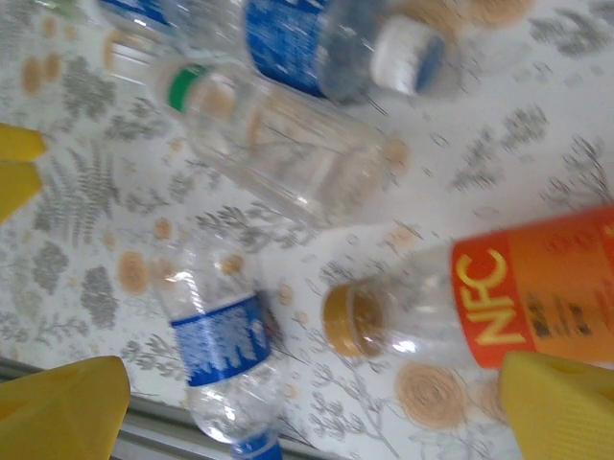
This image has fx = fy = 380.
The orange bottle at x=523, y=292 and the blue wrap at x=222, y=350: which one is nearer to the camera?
the orange bottle
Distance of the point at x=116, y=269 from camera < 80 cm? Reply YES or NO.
YES
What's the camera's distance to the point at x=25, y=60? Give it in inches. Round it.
approximately 16 in
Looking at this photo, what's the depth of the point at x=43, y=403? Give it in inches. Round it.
approximately 3 in
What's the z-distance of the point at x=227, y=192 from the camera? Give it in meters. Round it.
approximately 0.27 m
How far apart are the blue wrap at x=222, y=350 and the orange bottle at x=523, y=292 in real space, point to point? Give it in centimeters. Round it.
approximately 16 cm
